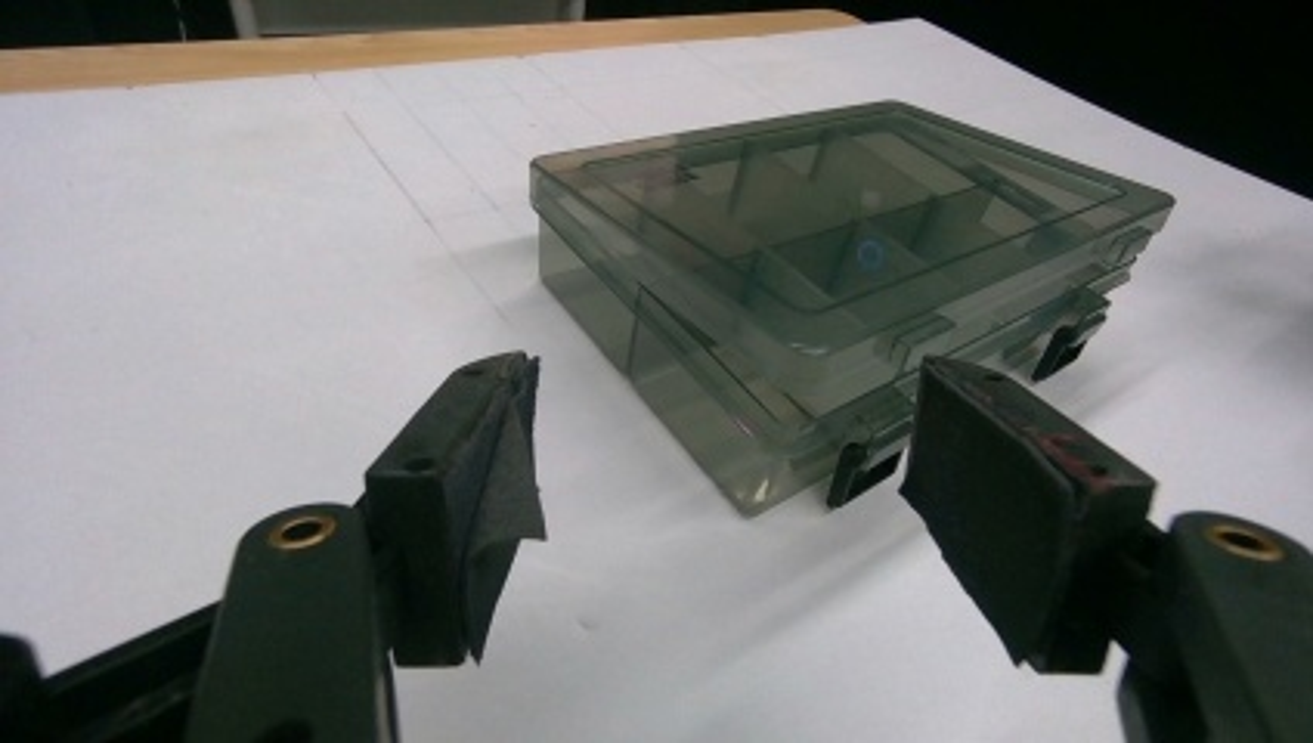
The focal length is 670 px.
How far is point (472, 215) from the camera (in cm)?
28.2
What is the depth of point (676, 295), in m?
0.187
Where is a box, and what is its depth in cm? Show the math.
Location: (781, 255)
Opposite edges: (598, 343), (1131, 260)
Apparent size = sqrt((1131 - 598)**2 + (343 - 260)**2) = 539 px
Physical size ~ 19.8 cm
Distance = focal length * physical size / apparent size = 670 * 19.8 / 539 = 24.6 cm
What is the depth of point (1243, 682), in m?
0.048
